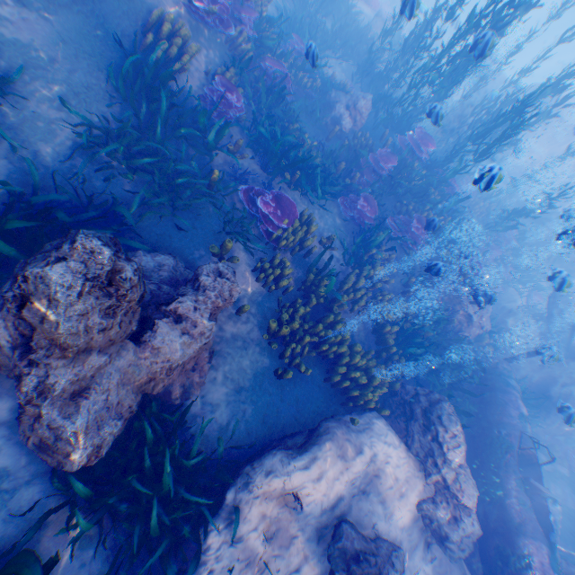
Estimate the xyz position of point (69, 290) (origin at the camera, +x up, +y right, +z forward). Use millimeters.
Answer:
(-31, -2182, 2879)

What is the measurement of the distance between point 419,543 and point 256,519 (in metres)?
3.74

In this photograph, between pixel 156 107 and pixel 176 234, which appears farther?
pixel 156 107

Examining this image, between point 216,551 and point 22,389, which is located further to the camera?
point 216,551

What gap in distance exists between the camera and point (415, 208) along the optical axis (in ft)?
35.4

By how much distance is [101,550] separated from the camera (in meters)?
3.56

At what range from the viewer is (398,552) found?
16.1ft

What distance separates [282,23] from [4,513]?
16076 mm

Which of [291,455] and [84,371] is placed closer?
[84,371]

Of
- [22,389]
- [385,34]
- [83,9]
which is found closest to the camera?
[22,389]

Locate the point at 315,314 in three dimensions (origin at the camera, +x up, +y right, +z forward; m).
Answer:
(-0.67, 0.71, 7.25)

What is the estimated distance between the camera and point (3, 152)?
4812mm

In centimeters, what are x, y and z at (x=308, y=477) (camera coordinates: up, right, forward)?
(-303, 34, 459)

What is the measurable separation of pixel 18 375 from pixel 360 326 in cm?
691

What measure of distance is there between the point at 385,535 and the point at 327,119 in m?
12.5

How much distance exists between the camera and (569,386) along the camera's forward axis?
10.7m

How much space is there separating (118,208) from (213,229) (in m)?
2.00

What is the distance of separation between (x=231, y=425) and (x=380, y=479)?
314 centimetres

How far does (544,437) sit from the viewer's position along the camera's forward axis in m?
11.1

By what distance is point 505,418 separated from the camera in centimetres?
787

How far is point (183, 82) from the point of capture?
24.1 ft

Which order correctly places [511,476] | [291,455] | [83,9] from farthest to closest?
[511,476], [83,9], [291,455]

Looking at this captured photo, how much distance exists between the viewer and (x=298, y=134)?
9.48m
